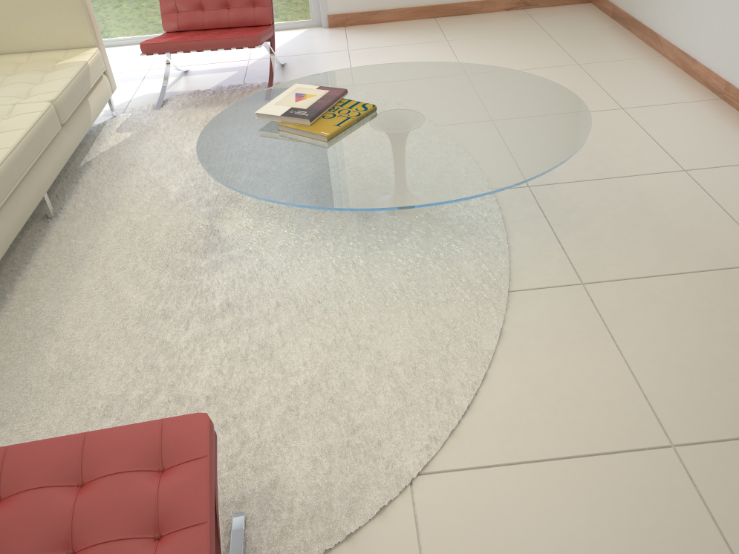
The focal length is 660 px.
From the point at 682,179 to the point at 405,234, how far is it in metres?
1.25

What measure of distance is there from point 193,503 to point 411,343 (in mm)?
975

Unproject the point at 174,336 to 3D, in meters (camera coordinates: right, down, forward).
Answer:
(-0.66, 0.20, 2.25)

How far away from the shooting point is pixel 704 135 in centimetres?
312

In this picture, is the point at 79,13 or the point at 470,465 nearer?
the point at 470,465

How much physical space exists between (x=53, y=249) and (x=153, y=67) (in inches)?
89.2

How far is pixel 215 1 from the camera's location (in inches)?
156

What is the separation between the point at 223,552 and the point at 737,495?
1250 mm

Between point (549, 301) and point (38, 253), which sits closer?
point (549, 301)

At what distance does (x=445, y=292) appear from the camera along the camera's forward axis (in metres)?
2.31

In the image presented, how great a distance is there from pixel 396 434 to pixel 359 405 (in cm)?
15

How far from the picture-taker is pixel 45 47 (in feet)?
11.6

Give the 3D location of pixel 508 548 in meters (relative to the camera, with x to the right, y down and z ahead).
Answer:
(0.32, 0.63, 1.57)

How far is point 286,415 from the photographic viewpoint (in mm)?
1936

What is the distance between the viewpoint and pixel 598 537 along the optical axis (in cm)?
158

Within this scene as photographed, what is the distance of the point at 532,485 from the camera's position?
5.58ft

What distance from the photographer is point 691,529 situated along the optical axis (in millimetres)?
1576

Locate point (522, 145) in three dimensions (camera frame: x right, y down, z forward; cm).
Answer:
(55, -47, 232)

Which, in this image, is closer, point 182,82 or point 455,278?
point 455,278

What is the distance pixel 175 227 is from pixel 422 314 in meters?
1.20

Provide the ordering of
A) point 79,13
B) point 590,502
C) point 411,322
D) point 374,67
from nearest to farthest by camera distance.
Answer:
point 590,502
point 411,322
point 374,67
point 79,13

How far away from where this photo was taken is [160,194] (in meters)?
3.06

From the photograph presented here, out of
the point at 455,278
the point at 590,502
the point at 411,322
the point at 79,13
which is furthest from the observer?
the point at 79,13
